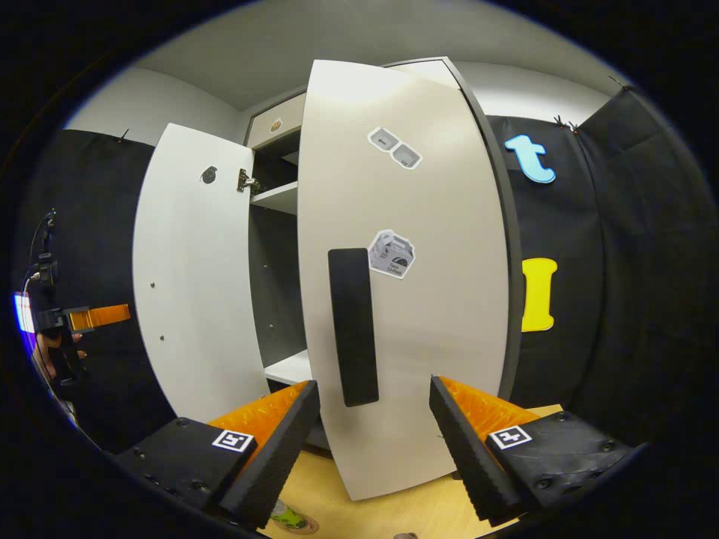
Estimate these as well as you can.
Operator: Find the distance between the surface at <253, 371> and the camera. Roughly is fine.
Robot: around 47 cm
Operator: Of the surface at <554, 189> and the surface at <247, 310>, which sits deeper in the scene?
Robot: the surface at <554, 189>
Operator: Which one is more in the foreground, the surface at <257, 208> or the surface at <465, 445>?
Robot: the surface at <465, 445>
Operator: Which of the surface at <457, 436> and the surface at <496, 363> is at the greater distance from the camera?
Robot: the surface at <496, 363>
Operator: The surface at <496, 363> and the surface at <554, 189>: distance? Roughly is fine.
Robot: around 98 cm
